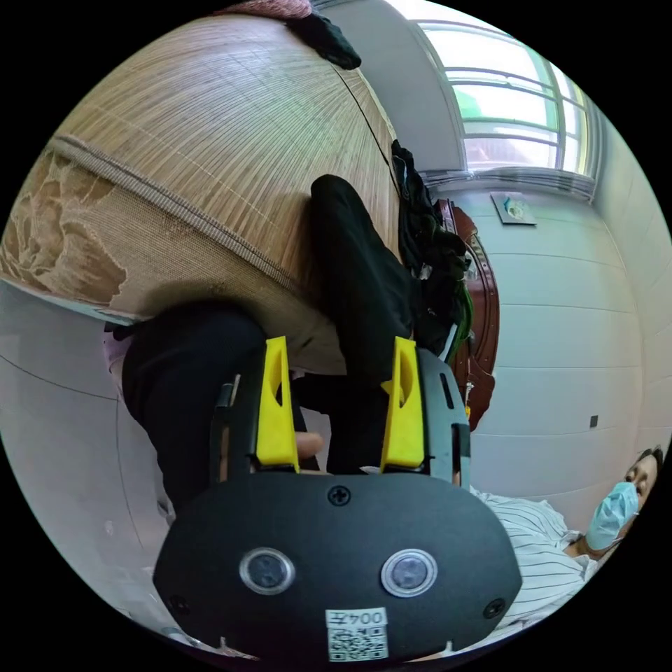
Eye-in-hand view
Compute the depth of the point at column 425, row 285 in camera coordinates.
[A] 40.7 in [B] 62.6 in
B

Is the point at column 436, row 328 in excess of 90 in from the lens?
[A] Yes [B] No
B

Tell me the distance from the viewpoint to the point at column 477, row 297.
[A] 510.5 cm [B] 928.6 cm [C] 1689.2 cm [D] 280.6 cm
D

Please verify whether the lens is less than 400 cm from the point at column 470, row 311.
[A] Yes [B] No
A

